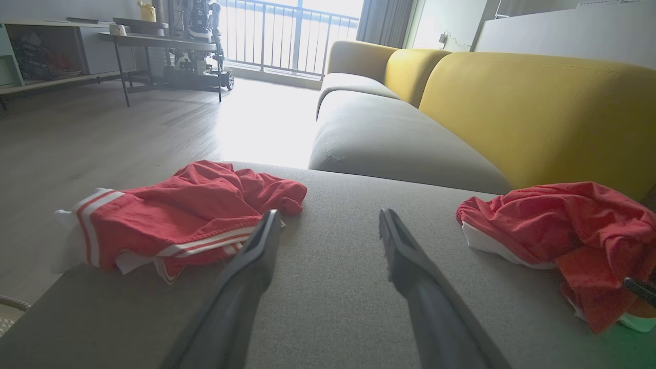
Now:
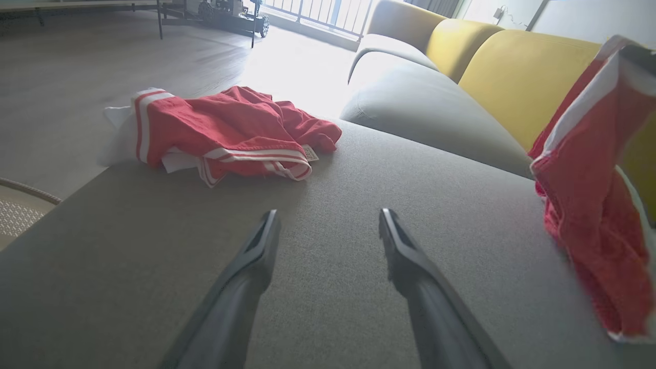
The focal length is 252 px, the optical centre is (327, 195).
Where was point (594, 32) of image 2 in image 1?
[530, 45]
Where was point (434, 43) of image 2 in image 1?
[390, 73]
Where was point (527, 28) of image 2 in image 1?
[470, 49]
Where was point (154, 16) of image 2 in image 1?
[119, 85]
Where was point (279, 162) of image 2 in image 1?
[239, 243]
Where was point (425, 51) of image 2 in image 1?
[384, 82]
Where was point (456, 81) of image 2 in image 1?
[416, 106]
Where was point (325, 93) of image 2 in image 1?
[296, 134]
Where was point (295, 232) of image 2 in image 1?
[264, 320]
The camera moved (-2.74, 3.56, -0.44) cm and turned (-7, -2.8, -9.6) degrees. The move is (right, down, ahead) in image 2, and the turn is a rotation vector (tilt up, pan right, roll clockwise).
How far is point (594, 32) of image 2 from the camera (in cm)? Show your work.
Same point in image 1: (530, 45)
Lens distortion: too large to triangulate
Estimated depth ~ 101.9 cm
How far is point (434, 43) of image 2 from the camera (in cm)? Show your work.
Same point in image 1: (390, 73)
Lens distortion: small
With the camera's turn undone = (390, 73) rotated by (7, 2.8, 9.6) degrees = (432, 45)
Parallax in x = 432 - 434 = -2 px, too small to triangulate
Estimated depth ~ 219.3 cm
